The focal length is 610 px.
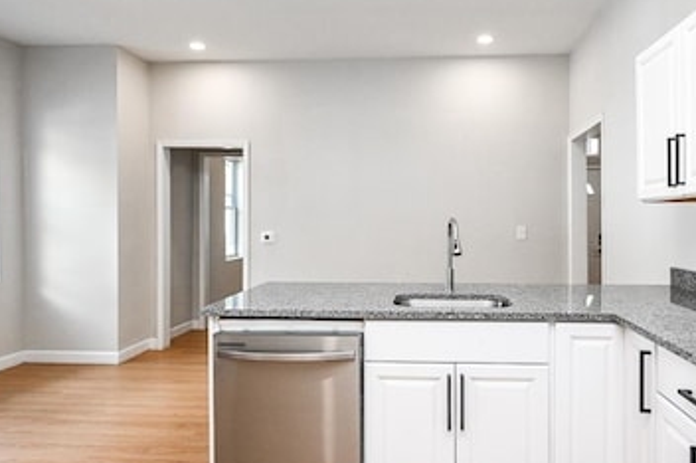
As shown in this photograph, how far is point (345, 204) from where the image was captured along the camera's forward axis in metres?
5.92

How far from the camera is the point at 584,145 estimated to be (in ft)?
17.9

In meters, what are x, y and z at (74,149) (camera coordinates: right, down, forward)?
(-2.44, -0.75, 5.68)

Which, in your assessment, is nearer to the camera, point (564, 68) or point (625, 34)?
point (625, 34)

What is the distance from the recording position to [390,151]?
584 centimetres

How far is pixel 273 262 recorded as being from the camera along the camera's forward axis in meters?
6.03

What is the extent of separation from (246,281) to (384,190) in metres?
1.59

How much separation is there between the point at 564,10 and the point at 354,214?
8.59 feet

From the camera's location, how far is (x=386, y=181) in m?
5.85

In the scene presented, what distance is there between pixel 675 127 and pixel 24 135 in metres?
5.46

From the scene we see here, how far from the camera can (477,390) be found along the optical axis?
2.36 m

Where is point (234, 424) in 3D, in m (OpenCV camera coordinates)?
(-0.44, 0.76, 2.47)

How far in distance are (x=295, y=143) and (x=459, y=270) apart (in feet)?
6.59

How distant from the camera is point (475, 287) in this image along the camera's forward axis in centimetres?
308

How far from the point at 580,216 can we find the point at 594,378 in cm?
339

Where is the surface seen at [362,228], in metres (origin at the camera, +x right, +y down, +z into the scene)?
(0.16, -0.03, 5.89)

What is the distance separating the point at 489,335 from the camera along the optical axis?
2348 mm

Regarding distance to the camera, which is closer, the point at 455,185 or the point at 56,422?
the point at 56,422

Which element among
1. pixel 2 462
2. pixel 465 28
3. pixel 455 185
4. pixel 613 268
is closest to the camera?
pixel 2 462

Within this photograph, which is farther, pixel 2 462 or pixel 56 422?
pixel 56 422

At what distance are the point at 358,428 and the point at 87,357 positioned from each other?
4.05 m

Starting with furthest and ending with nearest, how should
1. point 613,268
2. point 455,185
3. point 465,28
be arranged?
point 455,185 → point 465,28 → point 613,268

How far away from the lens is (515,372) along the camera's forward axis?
2.34 meters
